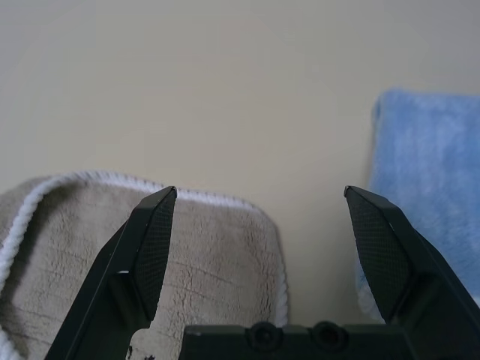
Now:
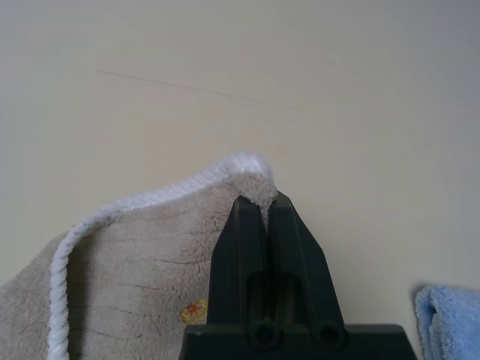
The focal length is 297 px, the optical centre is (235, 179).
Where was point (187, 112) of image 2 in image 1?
out of view
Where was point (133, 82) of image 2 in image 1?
out of view
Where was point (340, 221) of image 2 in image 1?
[302, 64]
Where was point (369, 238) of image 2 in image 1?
[328, 76]
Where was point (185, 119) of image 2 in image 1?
out of view
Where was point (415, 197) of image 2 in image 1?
[380, 44]
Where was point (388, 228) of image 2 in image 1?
[348, 68]
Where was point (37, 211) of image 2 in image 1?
[61, 64]
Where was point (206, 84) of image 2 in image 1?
out of view
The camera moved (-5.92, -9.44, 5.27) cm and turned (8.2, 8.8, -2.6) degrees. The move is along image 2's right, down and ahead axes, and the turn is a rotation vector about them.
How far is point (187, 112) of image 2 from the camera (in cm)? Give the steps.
In image 1: out of view, so can't triangulate
Estimated depth ~ 25.3 cm
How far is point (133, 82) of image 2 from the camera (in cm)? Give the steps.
In image 1: out of view, so can't triangulate
Estimated depth ~ 25.7 cm
